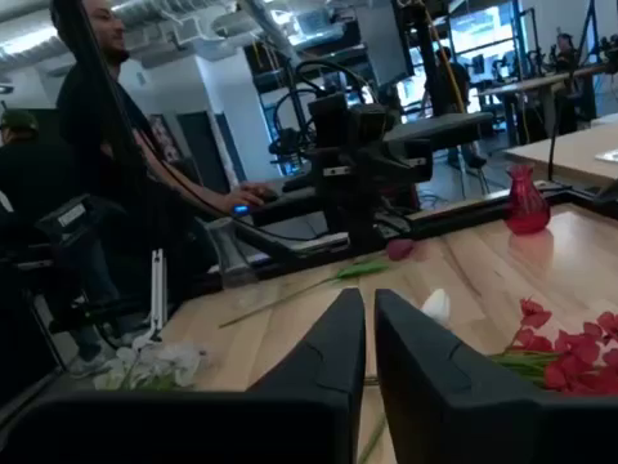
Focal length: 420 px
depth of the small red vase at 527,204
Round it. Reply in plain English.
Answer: Maybe 0.63 meters.
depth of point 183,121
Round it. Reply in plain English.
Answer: Maybe 5.47 meters.
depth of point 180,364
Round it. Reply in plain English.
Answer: Maybe 0.50 meters.
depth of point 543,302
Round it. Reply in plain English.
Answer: Maybe 0.44 meters.
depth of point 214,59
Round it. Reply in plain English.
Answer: Maybe 5.28 meters.
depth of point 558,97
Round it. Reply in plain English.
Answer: Maybe 4.30 meters.
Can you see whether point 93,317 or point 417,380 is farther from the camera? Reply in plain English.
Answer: I think point 93,317.
